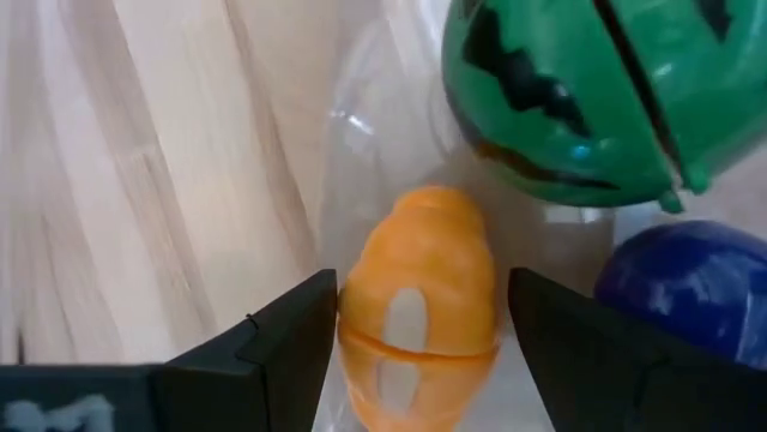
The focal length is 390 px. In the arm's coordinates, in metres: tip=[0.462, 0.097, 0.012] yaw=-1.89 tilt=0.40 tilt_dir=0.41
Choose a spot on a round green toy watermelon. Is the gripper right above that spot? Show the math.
Round green toy watermelon: pixel (605, 90)
Spot straight below the gripper: (422, 283)
Offset right in the image ≈ 0.034 m
Offset up in the image ≈ 0.040 m
Image right, in the arm's axes = (cos(yaw), sin(yaw)) = (cos(-1.89), sin(-1.89)) = (-0.314, -0.949)
Image up, in the arm's axes = (-sin(yaw), cos(yaw)) = (0.949, -0.314)
Move = offset right × image right + offset up × image up = 0.034 × (-0.314, -0.949) + 0.040 × (0.949, -0.314) = (0.027, -0.045) m
Goal = tip + move = (0.462, 0.097) + (0.027, -0.045) = (0.489, 0.052) m
Distance to move = √(0.027² + (-0.045)²) = 0.052 m
Lined up (within 0.02 m)? 0.052 ≥ 0.02, so no
